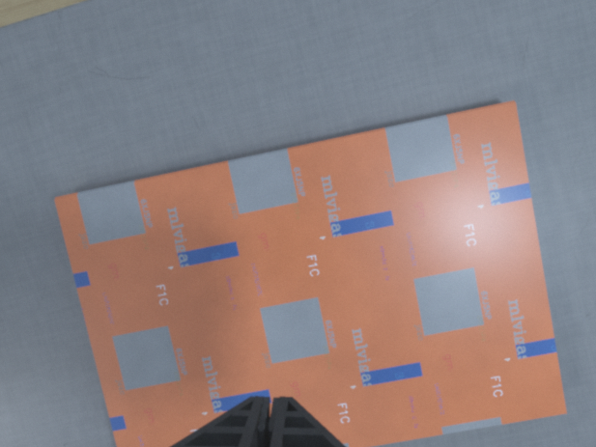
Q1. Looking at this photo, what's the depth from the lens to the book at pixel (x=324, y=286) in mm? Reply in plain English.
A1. 218 mm or so.

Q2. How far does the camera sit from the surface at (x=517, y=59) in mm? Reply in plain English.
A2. 212 mm.

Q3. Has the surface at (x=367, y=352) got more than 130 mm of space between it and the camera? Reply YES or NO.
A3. YES

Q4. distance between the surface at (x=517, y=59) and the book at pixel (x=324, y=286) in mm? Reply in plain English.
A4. My estimate is 151 mm.

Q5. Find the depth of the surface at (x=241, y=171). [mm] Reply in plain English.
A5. About 214 mm from the camera.

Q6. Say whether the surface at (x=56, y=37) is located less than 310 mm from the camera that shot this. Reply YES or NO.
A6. YES

